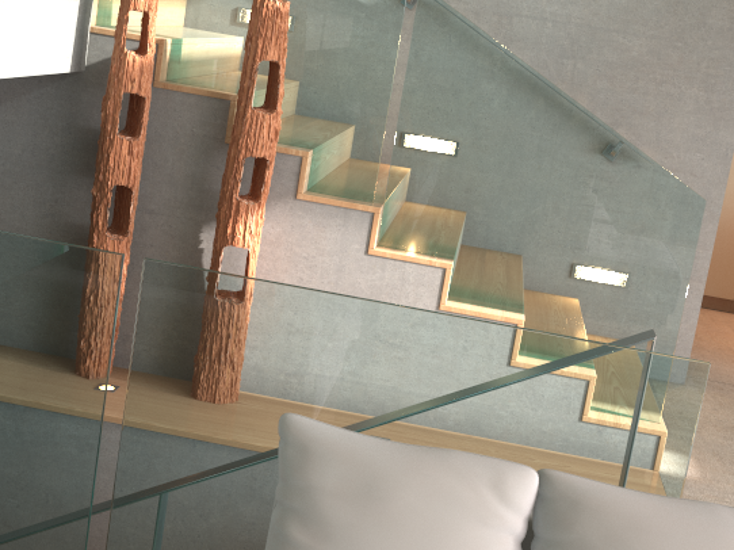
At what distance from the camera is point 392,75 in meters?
4.77

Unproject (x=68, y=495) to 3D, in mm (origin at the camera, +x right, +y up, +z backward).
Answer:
(-728, -535, -2967)

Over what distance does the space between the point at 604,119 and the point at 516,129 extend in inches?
55.1

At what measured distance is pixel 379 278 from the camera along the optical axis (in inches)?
191

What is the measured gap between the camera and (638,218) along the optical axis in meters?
4.77

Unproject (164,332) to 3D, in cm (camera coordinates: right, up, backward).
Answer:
(-48, -14, -285)

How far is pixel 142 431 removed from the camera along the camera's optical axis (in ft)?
9.54

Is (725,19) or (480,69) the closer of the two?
(480,69)

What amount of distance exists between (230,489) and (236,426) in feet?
0.53

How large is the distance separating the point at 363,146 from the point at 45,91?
4.32ft

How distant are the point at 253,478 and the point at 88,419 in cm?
42

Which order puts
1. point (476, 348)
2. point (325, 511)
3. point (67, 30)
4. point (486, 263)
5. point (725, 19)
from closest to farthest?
1. point (325, 511)
2. point (476, 348)
3. point (67, 30)
4. point (486, 263)
5. point (725, 19)

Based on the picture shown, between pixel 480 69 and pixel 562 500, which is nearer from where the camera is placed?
pixel 562 500

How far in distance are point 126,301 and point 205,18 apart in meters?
1.21

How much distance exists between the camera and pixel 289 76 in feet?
15.8

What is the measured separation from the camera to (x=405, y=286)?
15.9ft

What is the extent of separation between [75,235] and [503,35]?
7.82 feet

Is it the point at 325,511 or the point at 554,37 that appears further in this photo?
the point at 554,37

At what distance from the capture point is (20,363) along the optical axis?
2.91 metres

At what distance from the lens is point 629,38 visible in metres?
5.91

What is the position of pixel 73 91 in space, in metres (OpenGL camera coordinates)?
(-1.19, 0.75, -4.86)

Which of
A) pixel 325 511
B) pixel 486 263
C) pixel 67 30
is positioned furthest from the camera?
pixel 486 263

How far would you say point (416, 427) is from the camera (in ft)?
9.27
